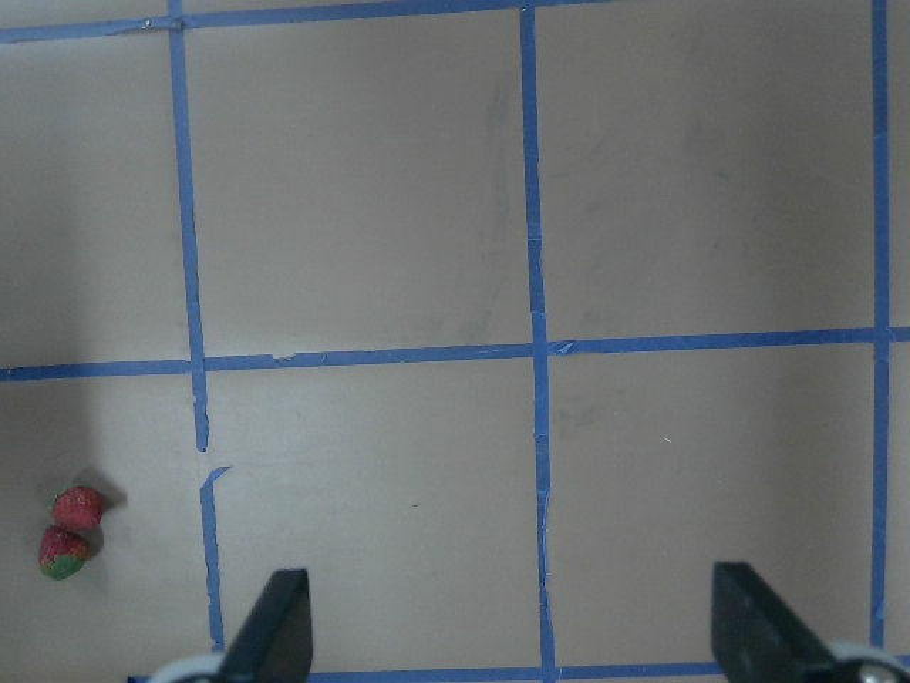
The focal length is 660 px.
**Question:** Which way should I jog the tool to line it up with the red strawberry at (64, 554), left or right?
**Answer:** left

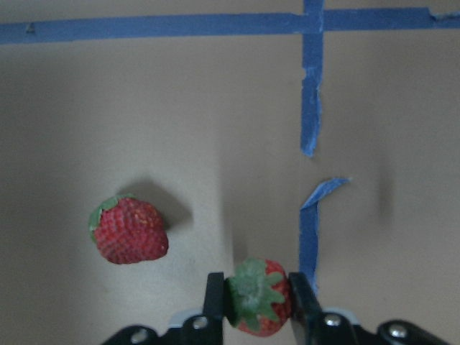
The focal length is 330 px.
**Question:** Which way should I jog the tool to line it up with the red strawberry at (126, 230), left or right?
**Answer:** left

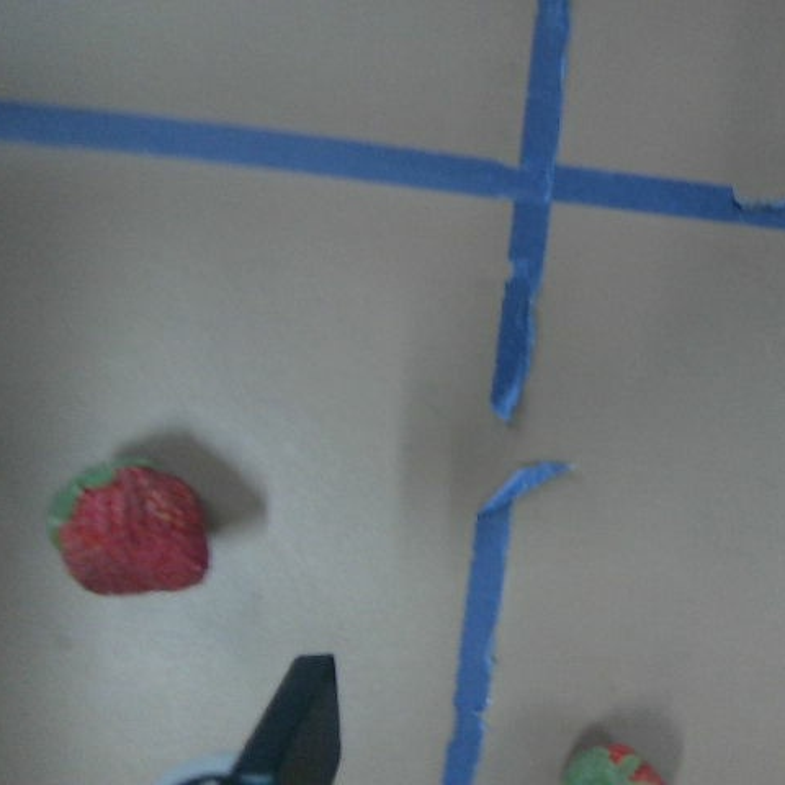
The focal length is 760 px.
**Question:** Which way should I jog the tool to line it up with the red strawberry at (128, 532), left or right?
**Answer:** left

